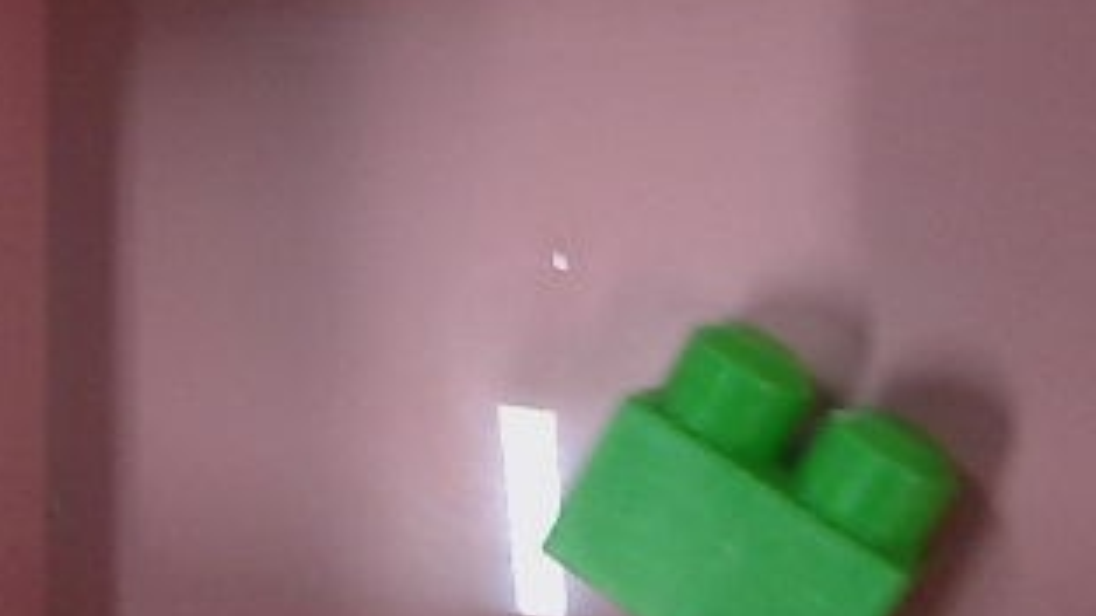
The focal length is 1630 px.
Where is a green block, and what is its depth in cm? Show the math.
Location: (761, 561)
Opposite edges: (613, 420), (895, 608)
Size in pixels = sqrt((895 - 613)**2 + (608 - 420)**2) = 339 px
Physical size ~ 6.3 cm
Depth = focal length * physical size / size in pixels = 1630 * 6.3 / 339 = 30.3 cm
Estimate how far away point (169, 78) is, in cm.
41.9
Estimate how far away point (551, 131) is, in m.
0.37
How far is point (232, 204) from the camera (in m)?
0.41
